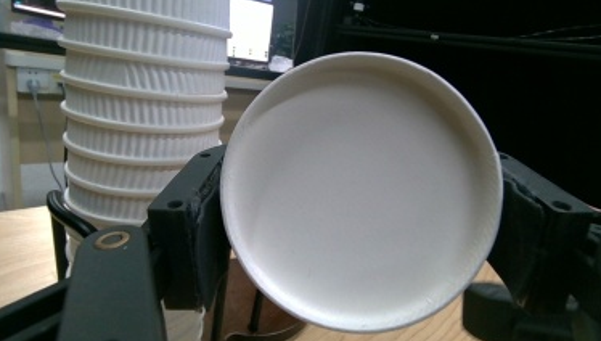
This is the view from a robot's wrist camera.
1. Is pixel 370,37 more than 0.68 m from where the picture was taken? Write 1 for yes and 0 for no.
1
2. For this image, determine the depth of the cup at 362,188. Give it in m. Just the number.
0.089
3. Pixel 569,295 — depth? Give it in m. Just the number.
0.075
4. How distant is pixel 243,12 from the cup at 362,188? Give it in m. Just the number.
2.198
